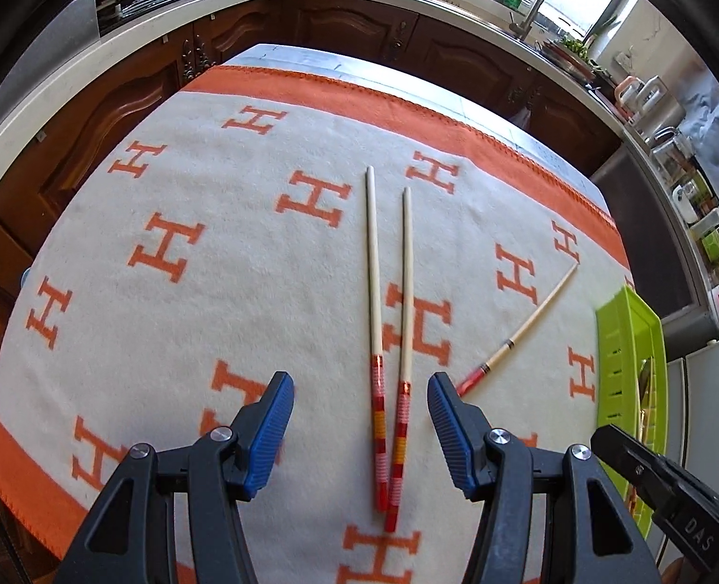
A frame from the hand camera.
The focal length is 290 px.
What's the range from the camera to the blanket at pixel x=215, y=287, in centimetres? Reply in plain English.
Seen from the camera, the blanket at pixel x=215, y=287 lies at a depth of 15.9 centimetres.
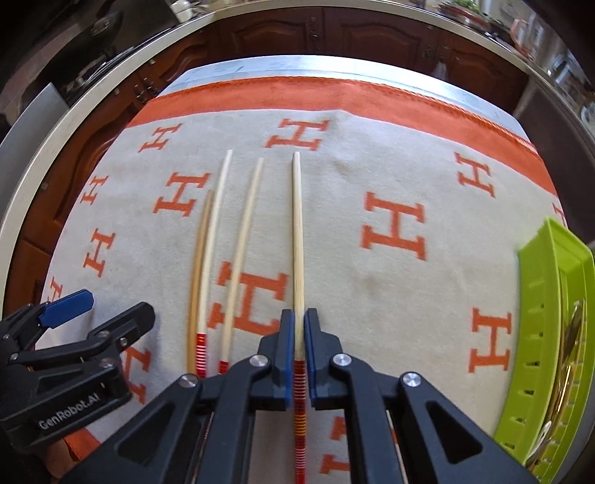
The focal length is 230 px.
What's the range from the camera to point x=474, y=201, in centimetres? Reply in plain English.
Seen from the camera, point x=474, y=201 lies at a depth of 14.8 centimetres.
